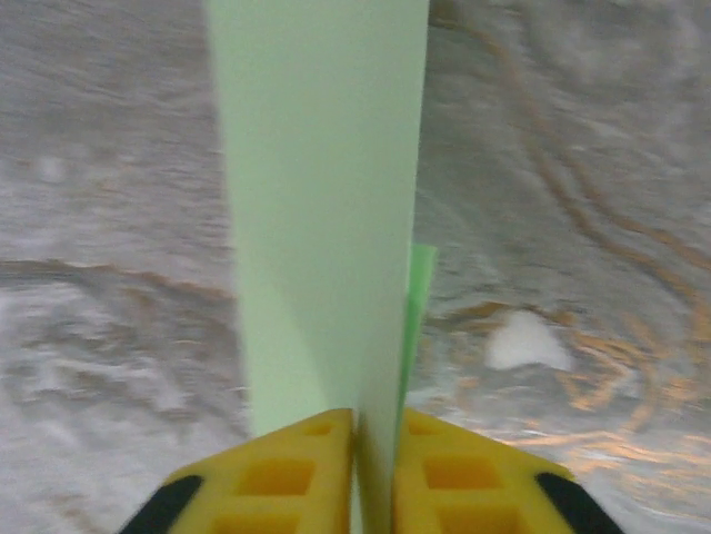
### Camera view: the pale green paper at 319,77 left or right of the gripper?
left

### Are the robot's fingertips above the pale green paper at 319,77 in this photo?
no

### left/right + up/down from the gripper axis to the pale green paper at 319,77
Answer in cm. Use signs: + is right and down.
-1.4, -6.7

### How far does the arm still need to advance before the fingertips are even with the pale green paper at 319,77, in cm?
6.8

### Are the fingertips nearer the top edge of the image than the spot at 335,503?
yes

